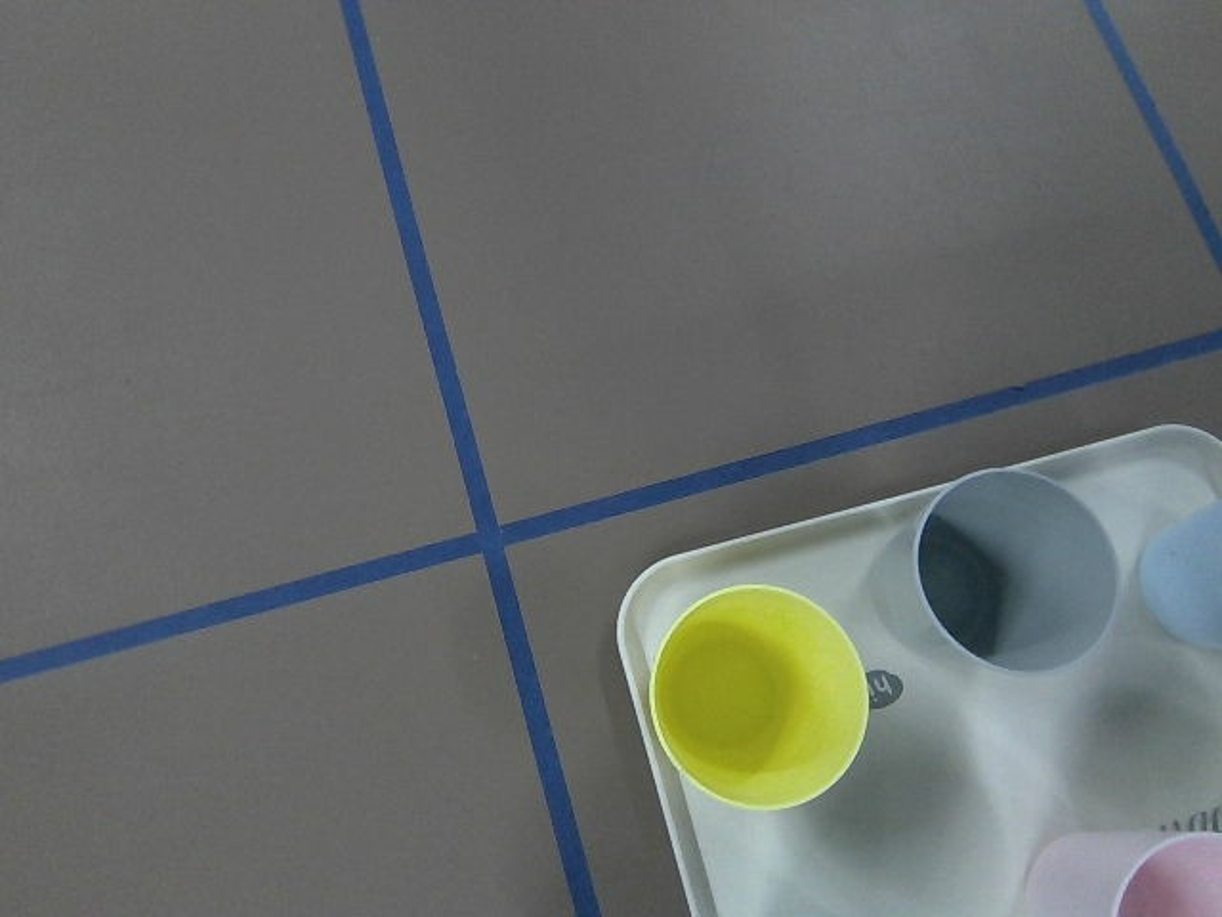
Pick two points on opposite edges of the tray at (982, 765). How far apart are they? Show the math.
True size ≈ 24.4 cm
Opposite edges: (657, 786), (1185, 645)
Apparent size = √((1185 − 657)² + (786 − 645)²) = 547 px
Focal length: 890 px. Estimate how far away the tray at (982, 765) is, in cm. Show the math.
Depth = focal length × true size / apparent size = 890 × 24.4 / 547 = 39.7 cm
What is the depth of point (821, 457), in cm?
42.2
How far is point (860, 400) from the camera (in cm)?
43.0
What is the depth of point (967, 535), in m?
0.396
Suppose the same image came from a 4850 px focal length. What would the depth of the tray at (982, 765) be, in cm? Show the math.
Depth = focal length × true size / apparent size = 4850 × 24.4 / 547 = 216.3 cm
